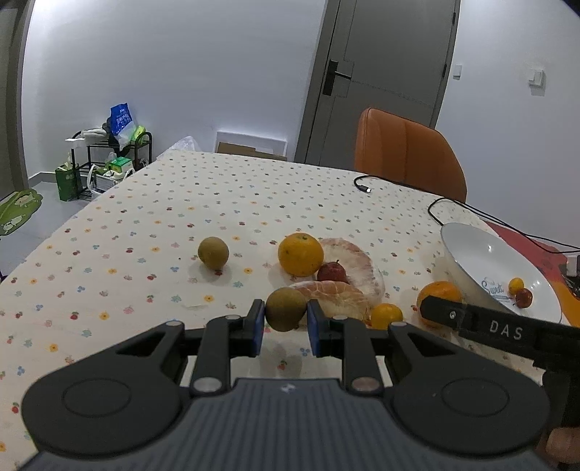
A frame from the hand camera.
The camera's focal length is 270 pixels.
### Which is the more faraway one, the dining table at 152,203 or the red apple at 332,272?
dining table

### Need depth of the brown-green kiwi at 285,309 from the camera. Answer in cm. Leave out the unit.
14.3

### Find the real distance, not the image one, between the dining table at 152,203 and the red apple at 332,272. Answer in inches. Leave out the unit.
8.9

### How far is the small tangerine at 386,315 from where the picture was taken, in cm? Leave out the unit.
18.2

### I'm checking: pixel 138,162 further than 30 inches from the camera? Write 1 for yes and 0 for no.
1

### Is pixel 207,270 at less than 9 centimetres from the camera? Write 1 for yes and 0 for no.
0

